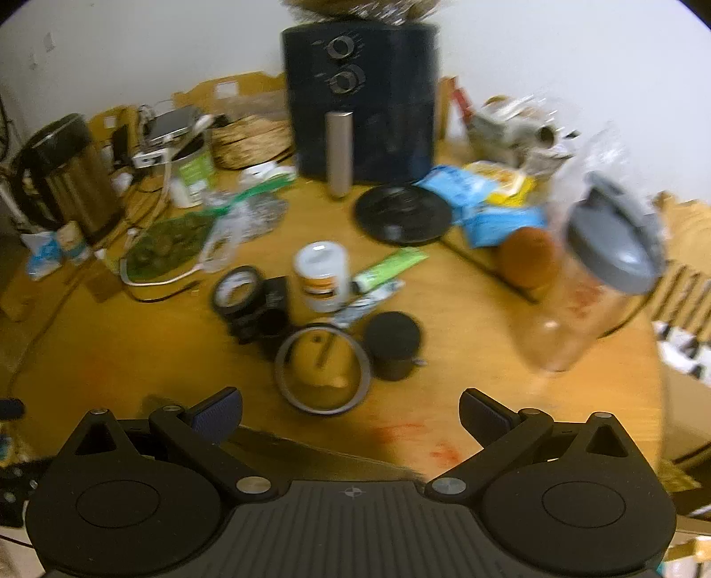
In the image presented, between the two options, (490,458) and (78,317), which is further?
(78,317)

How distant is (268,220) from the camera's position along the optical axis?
0.483 metres

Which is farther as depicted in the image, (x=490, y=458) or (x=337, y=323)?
(x=337, y=323)

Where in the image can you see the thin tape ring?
[322,369]

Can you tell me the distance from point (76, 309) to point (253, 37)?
2.648ft

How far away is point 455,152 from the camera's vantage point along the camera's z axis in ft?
2.119

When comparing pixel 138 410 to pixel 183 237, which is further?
pixel 183 237

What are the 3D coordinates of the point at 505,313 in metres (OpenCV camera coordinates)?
(0.184, 0.004, 0.372)

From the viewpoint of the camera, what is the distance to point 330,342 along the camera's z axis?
12.16 inches

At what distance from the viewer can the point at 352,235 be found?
0.470 meters

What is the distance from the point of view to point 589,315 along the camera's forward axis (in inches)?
9.21

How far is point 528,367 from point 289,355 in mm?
254

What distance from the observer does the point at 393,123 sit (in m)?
0.452

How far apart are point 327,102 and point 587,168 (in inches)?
15.18

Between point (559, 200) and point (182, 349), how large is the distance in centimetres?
55.3

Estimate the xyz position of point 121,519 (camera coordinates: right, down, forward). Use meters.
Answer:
(-0.040, 0.036, 0.038)

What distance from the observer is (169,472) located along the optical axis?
55 millimetres

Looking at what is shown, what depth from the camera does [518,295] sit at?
0.388 meters
